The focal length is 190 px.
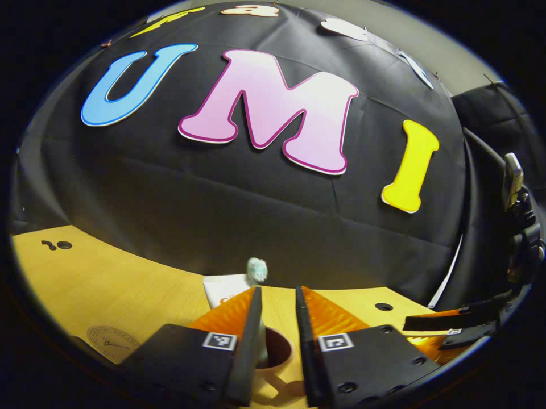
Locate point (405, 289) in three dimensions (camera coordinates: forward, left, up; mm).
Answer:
(445, -464, -339)

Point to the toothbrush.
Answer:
[257,271]

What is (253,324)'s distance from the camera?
0.079 metres

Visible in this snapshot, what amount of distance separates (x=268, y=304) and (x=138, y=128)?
1.664ft

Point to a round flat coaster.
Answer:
(112, 339)

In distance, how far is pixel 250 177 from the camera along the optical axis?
351 mm

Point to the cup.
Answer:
[280, 347]

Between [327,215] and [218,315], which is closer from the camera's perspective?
[218,315]

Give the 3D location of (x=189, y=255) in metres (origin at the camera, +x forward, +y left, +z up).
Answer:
(0.365, 0.188, -0.128)

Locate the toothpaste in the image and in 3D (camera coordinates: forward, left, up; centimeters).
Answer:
(227,288), at (12.9, 3.8, -7.7)

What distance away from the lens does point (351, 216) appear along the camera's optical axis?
38.7 centimetres

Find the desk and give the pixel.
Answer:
[104, 284]

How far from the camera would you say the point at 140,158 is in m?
0.304

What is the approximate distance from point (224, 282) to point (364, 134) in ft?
1.443

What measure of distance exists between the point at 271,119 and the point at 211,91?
150 mm

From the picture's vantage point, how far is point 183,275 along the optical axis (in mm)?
353

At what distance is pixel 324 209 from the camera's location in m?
0.385

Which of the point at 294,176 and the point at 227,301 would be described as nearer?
the point at 227,301

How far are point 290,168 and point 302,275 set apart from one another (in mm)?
278

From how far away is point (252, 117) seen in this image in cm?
32.6

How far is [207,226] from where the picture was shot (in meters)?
0.358
